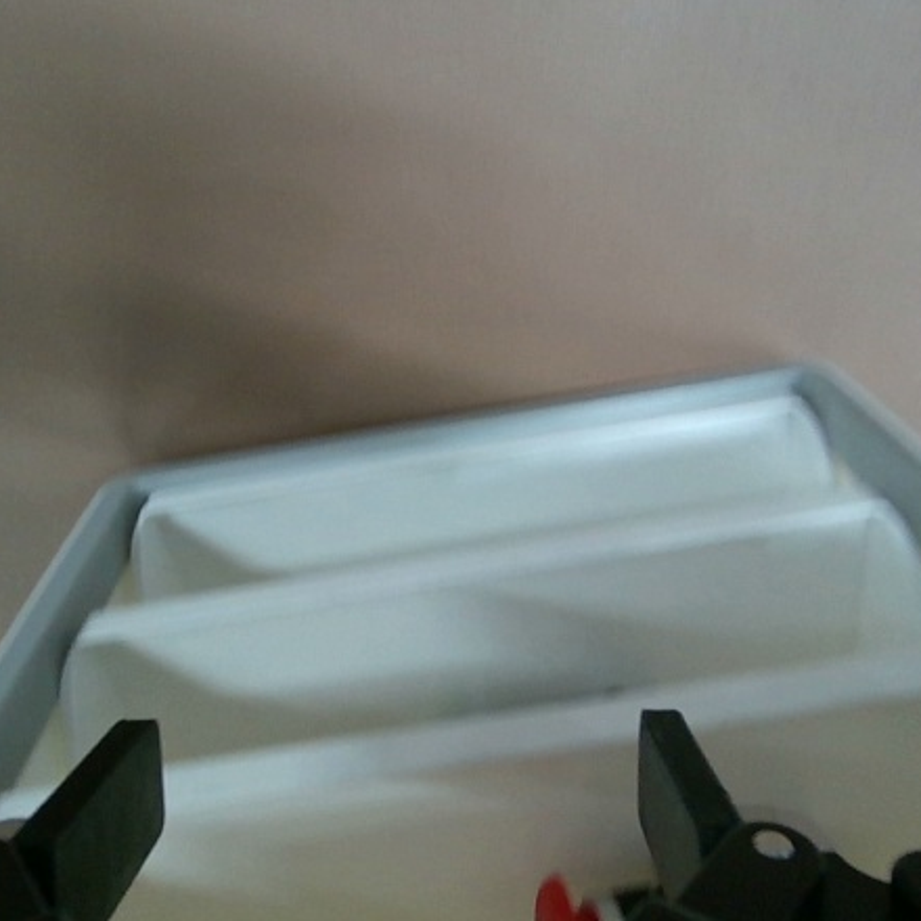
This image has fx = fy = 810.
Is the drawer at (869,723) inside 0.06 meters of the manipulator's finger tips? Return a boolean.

False

